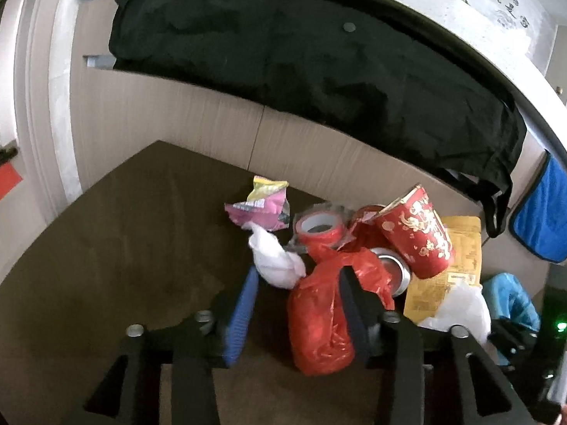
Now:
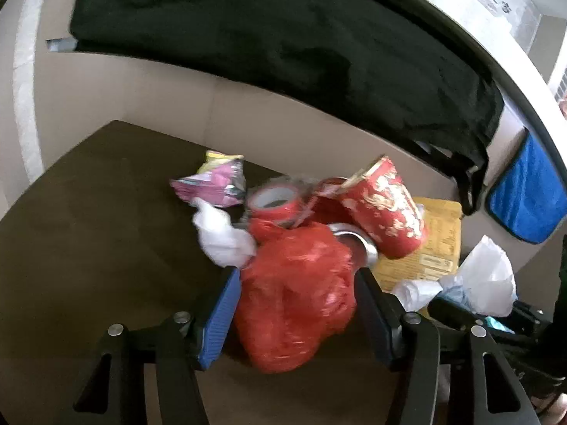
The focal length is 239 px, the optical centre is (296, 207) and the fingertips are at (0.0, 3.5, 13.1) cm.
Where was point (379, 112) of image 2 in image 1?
[412, 143]
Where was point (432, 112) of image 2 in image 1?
[460, 141]
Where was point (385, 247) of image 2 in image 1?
[417, 267]
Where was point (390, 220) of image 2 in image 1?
[424, 241]
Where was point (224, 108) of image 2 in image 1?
[269, 135]
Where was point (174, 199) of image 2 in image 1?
[228, 223]
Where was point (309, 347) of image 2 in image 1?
[349, 350]
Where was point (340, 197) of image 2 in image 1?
[379, 221]
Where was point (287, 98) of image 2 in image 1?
[329, 128]
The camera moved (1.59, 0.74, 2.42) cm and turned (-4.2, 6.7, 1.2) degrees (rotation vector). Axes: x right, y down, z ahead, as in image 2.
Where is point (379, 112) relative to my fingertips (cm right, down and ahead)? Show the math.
Match in image 1: (412, 143)
Lens distortion: too large to triangulate
Depth ≈ 25.3 cm
Right of the camera ≈ 9.8 cm
Down from the camera ≈ -11.3 cm
From the fingertips = (right, down, depth) - fingertips = (9.8, -11.3, 25.3) - (0.0, 3.5, 13.1) = (9.8, -14.8, 12.2) cm
Between the fingers? no
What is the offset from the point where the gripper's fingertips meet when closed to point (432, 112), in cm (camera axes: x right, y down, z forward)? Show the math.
Match in image 1: (460, 141)
Lens distortion: too large to triangulate
Depth ≈ 24.4 cm
Right of the camera ≈ 16.9 cm
Down from the camera ≈ -11.8 cm
From the fingertips = (right, down, depth) - fingertips = (16.9, -11.8, 24.4) - (0.0, 3.5, 13.1) = (16.9, -15.3, 11.3) cm
Between the fingers? no
